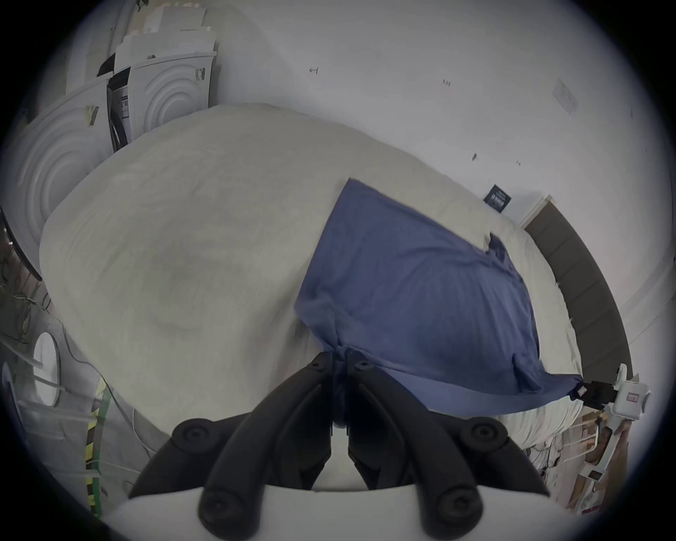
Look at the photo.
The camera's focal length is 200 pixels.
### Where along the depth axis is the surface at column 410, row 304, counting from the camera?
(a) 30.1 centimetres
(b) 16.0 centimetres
a

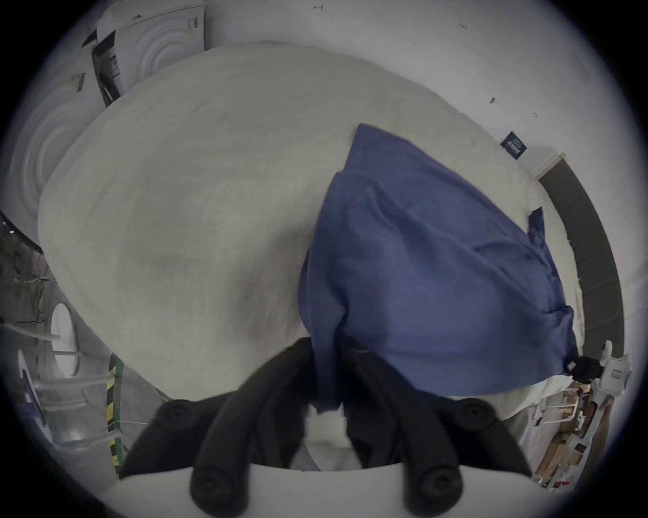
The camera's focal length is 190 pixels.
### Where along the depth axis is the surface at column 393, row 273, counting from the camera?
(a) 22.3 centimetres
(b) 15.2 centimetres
b

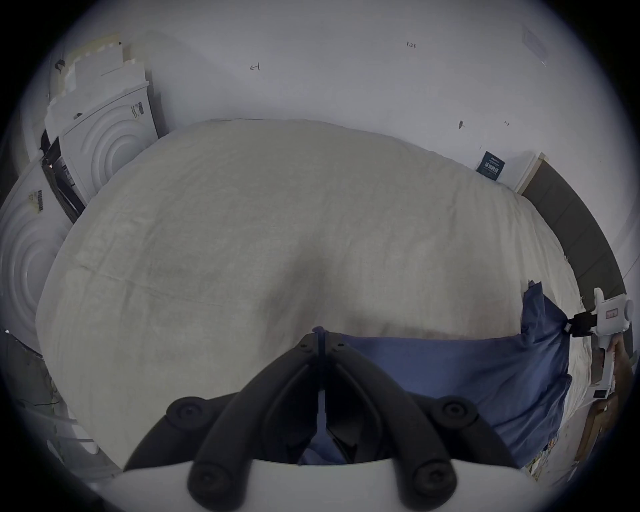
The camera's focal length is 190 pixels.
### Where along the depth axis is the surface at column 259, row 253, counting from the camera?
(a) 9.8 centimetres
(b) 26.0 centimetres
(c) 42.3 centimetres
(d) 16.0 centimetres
b

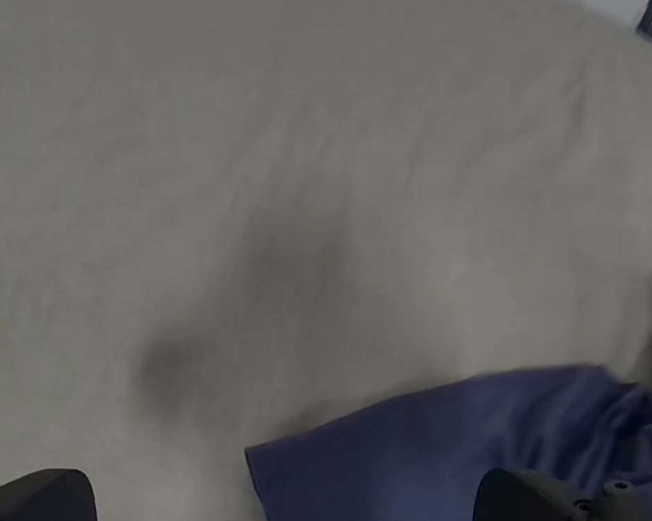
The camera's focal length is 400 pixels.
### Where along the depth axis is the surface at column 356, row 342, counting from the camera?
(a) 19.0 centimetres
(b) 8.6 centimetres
a

